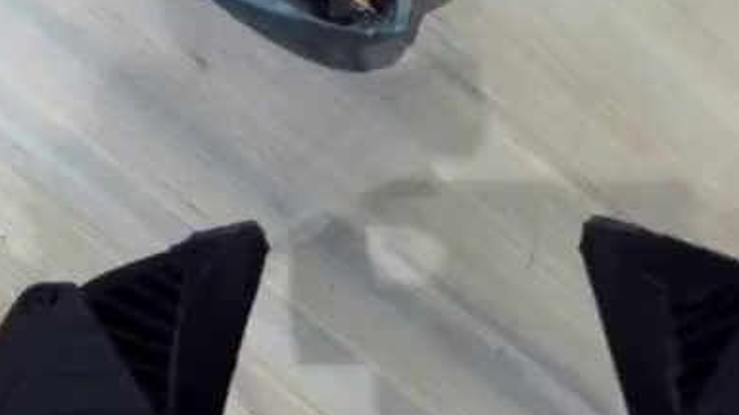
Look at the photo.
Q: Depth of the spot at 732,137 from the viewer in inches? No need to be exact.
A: 14
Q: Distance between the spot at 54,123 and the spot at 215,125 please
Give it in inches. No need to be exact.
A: 3
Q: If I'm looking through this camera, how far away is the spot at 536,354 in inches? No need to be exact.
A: 15
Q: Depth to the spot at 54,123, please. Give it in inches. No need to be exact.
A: 15
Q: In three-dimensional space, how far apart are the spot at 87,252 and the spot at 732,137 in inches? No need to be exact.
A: 14
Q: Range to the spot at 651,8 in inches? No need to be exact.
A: 14
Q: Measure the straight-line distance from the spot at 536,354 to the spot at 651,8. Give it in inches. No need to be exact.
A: 8
